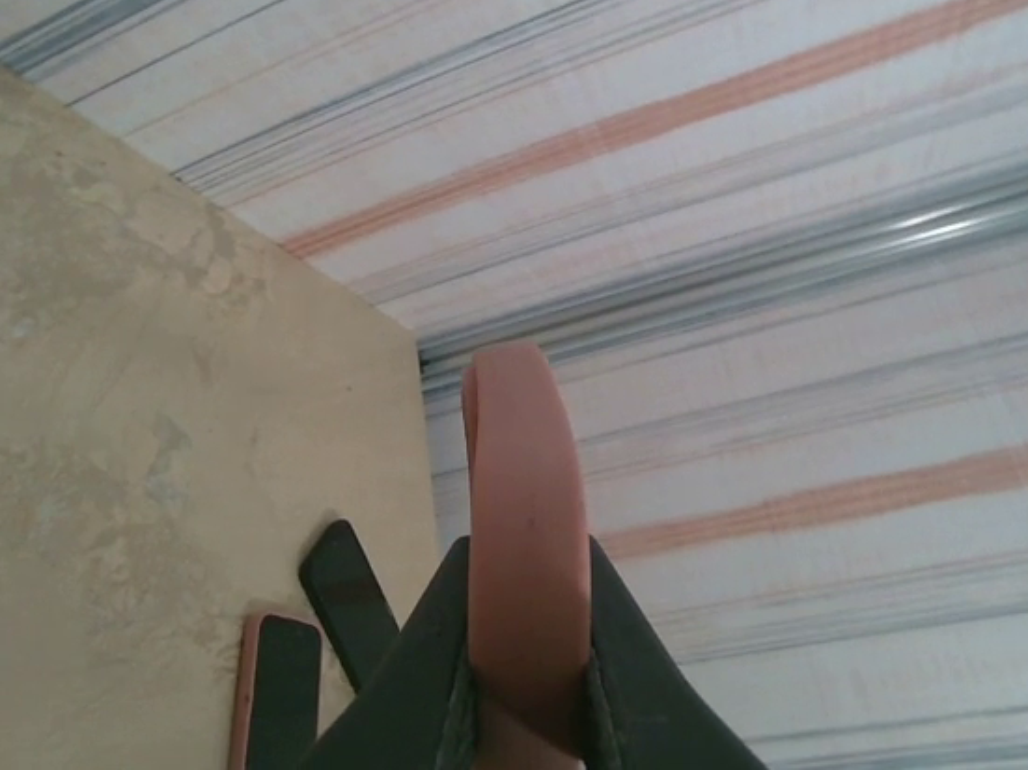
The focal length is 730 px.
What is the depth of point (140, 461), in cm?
43.2
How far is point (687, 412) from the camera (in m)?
0.790
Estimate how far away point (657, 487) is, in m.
0.775
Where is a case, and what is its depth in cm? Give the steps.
Position in the image: (523, 508)
Edge pixels: (468, 558), (590, 555)
Size in pixels = sqrt((590 - 468)^2 + (558 - 555)^2) = 122 px
True size ≈ 1.2 cm
Distance = focal length * true size / size in pixels = 730 * 1.2 / 122 = 7.2 cm
